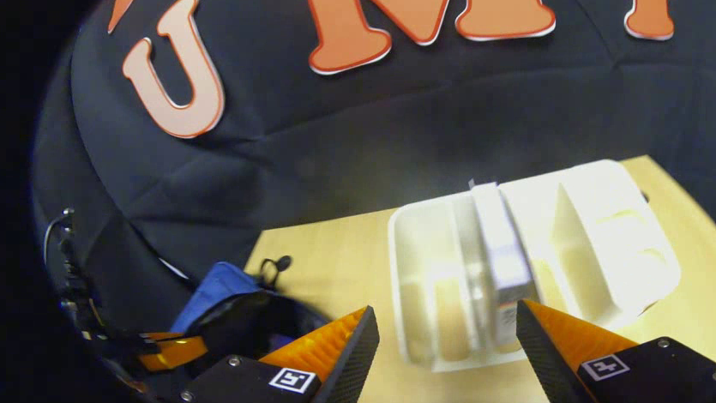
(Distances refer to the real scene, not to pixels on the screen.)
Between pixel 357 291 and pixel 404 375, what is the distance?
0.704 feet

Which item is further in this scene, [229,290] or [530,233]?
[229,290]

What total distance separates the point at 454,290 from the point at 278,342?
34.0 centimetres

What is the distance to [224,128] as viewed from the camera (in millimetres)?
469

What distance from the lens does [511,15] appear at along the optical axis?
0.244 metres

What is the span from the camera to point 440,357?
1.139 feet

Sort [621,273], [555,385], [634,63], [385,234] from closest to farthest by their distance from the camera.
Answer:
[555,385], [621,273], [634,63], [385,234]

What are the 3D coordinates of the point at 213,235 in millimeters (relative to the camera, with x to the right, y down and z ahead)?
(-457, 118, 760)

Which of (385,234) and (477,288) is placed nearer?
(477,288)

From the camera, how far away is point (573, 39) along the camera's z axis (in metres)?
0.243

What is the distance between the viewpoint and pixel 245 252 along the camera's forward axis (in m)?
0.780

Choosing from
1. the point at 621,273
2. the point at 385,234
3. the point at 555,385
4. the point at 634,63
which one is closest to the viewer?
the point at 555,385

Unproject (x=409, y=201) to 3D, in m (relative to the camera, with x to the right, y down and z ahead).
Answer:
(0.115, -0.001, 0.612)

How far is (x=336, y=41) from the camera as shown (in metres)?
0.325

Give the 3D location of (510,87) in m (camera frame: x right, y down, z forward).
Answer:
(0.225, -0.204, 0.341)

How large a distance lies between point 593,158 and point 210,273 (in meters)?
0.904

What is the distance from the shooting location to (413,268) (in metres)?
0.410

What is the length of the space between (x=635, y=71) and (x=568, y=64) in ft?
0.534

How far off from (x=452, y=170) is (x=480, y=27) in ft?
1.030

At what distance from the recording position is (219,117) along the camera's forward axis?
448mm

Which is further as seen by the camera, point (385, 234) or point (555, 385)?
point (385, 234)

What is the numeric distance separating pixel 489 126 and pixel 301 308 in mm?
502

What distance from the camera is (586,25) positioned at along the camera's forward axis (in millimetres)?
214
